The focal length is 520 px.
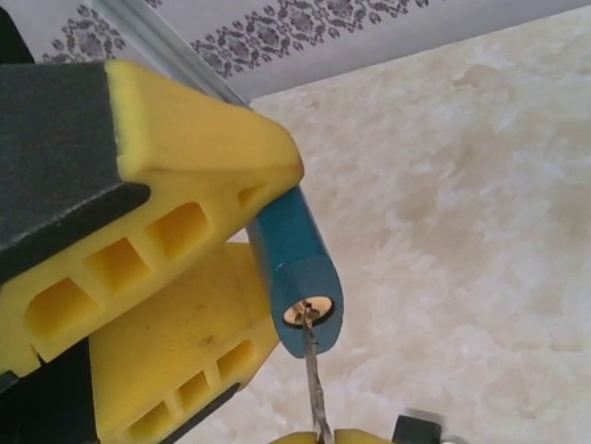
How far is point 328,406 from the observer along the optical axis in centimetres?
39.3

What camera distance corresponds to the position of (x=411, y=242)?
1.415ft

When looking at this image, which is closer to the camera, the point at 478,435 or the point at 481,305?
the point at 478,435

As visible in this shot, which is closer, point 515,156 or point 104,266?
point 104,266

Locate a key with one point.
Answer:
(312, 375)

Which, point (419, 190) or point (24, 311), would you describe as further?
point (419, 190)

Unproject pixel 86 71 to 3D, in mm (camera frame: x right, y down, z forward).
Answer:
(-39, -28, 100)

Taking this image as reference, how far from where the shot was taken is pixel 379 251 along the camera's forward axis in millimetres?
449

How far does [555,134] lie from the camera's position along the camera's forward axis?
15.68 inches

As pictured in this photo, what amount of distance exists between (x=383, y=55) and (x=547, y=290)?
383mm

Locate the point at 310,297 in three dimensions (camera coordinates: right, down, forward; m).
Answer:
(0.003, 0.015, 0.103)

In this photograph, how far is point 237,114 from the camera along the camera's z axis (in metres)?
0.105

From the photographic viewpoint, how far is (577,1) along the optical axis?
0.472 m

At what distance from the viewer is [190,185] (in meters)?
0.088

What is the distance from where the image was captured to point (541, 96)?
42.9cm

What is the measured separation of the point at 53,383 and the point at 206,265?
1.75 inches

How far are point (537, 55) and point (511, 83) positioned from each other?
32 millimetres

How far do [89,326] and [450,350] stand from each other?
30.7cm
